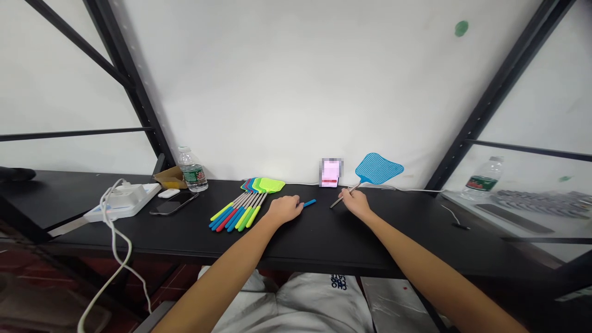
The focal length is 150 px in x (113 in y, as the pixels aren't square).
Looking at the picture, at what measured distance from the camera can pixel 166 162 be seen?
607 millimetres

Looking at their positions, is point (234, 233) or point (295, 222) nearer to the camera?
point (234, 233)

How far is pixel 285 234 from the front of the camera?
382mm

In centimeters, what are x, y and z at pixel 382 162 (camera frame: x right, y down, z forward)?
(21.8, -1.7, 38.7)

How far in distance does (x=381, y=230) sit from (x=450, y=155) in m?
0.513

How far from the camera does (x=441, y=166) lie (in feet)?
1.912

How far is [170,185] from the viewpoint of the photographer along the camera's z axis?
55.5 cm

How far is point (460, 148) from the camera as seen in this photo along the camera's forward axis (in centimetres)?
53.2

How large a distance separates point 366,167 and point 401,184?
365 millimetres

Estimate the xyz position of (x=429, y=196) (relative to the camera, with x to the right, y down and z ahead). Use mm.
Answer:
(554, 164, 625)

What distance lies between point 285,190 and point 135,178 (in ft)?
2.260

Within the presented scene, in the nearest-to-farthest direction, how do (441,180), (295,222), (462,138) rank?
(295,222) → (462,138) → (441,180)

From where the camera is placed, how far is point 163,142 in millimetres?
576

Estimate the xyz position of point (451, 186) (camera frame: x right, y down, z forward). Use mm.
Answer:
(651, 110, 628)

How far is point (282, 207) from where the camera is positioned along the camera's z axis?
0.393m

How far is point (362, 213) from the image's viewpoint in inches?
14.56

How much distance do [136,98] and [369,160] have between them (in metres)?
0.780

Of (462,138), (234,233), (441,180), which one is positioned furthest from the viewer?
(441,180)

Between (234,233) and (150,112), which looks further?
(150,112)

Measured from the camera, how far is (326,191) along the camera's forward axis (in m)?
0.616

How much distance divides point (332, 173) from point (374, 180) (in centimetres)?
21.6

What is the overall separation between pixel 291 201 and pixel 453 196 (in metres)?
0.703
